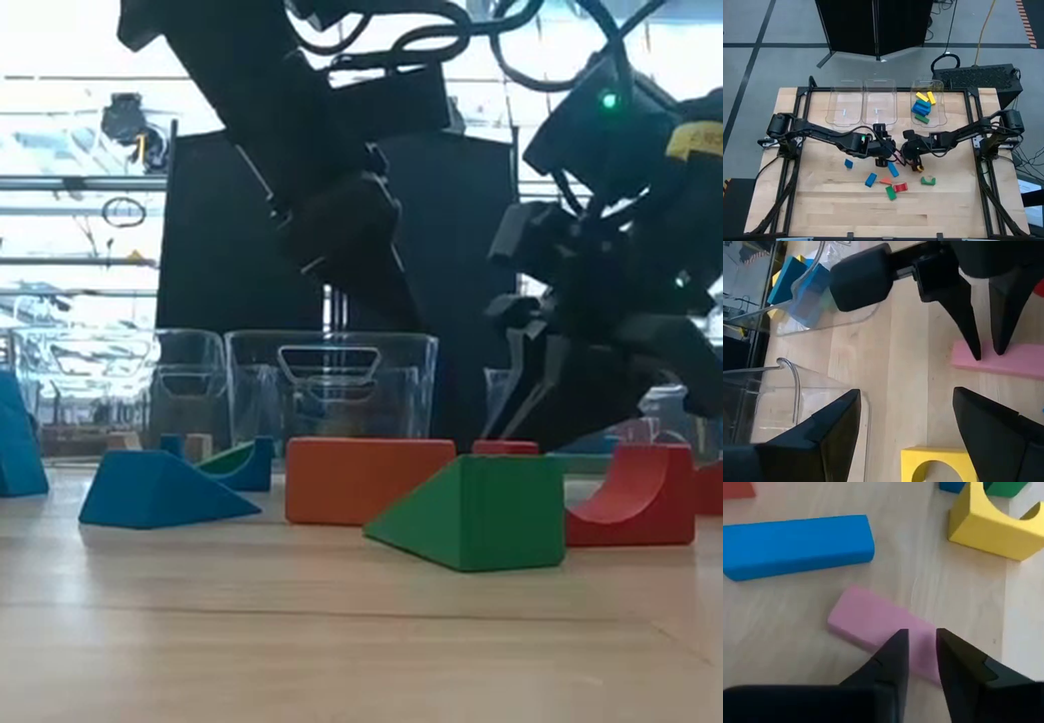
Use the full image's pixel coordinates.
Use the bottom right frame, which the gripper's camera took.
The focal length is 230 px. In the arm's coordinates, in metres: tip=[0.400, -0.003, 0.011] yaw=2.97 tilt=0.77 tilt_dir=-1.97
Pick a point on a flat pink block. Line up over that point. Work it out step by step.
Flat pink block: at (876, 627)
Spot straight below the gripper: (913, 642)
Error right in the image ≈ -0.020 m
Error up in the image ≈ 0.006 m
Image right, in the arm's axes = (cos(yaw), sin(yaw)) = (cos(2.97), sin(2.97)) = (-0.985, 0.171)
Image up, in the arm's axes = (-sin(yaw), cos(yaw)) = (-0.171, -0.985)
Move = error right · image right + error up · image up = -0.020 · (-0.985, 0.171) + 0.006 · (-0.171, -0.985) = (0.019, -0.009) m
New position = tip + move = (0.400, -0.003) + (0.019, -0.009) = (0.419, -0.012) m
Length of the move = √(0.019² + (-0.009)²) = 0.021 m
Lined up before the move (within 0.02 m)? 0.021 ≥ 0.02, so no
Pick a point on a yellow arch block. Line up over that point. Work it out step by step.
Yellow arch block: at (1000, 521)
Spot straight below the gripper: (913, 642)
Error right in the image ≈ 0.048 m
Error up in the image ≈ 0.068 m
Image right, in the arm's axes = (cos(yaw), sin(yaw)) = (cos(2.97), sin(2.97)) = (-0.985, 0.171)
Image up, in the arm's axes = (-sin(yaw), cos(yaw)) = (-0.171, -0.985)
Move = error right · image right + error up · image up = 0.048 · (-0.985, 0.171) + 0.068 · (-0.171, -0.985) = (-0.059, -0.059) m
New position = tip + move = (0.400, -0.003) + (-0.059, -0.059) = (0.341, -0.062) m
Length of the move = √((-0.059)² + (-0.059)²) = 0.083 m
Lined up before the move (within 0.02 m)? 0.083 ≥ 0.02, so no
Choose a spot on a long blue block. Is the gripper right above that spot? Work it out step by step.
Long blue block: at (794, 545)
Spot straight below the gripper: (913, 642)
Error right in the image ≈ -0.064 m
Error up in the image ≈ 0.043 m
Image right, in the arm's axes = (cos(yaw), sin(yaw)) = (cos(2.97), sin(2.97)) = (-0.985, 0.171)
Image up, in the arm's axes = (-sin(yaw), cos(yaw)) = (-0.171, -0.985)
Move = error right · image right + error up · image up = -0.064 · (-0.985, 0.171) + 0.043 · (-0.171, -0.985) = (0.056, -0.053) m
New position = tip + move = (0.400, -0.003) + (0.056, -0.053) = (0.456, -0.056) m
Length of the move = √(0.056² + (-0.053)²) = 0.077 m
Lined up (within 0.02 m)? 0.077 ≥ 0.02, so no
